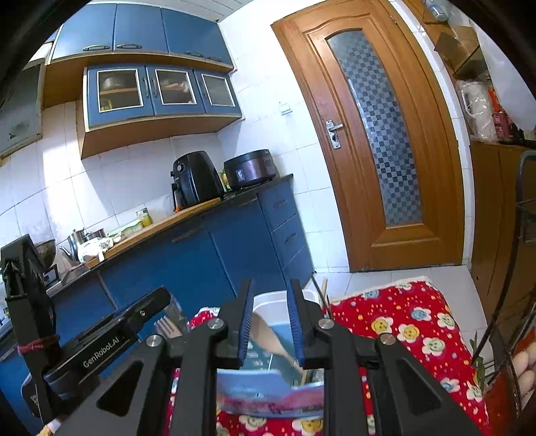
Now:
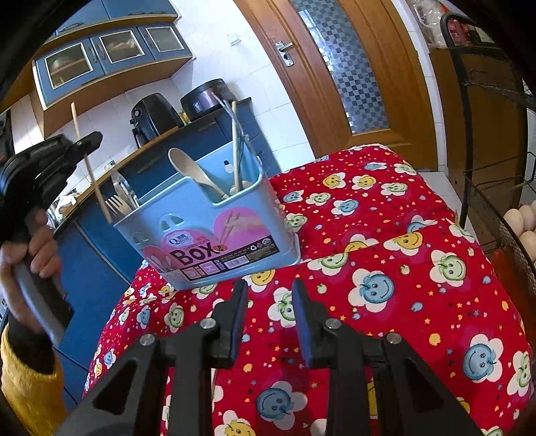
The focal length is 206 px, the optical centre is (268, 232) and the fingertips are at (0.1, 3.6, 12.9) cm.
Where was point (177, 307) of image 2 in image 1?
[222, 428]
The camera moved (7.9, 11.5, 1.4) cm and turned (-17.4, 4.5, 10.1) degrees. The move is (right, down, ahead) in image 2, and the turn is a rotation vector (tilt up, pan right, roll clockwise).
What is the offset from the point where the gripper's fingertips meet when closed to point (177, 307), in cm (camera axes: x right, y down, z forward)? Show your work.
Same point in image 1: (222, 428)
Lens distortion: too large to triangulate
Estimated depth ≈ 23.0 cm
Right of the camera ≈ -11.6 cm
Down from the camera ≈ 9.5 cm
From the fingertips = (right, down, depth) − fingertips = (-11.6, 9.5, 23.0) − (0.1, 3.6, 12.9) = (-11.7, 5.9, 10.1) cm
Between the fingers? no
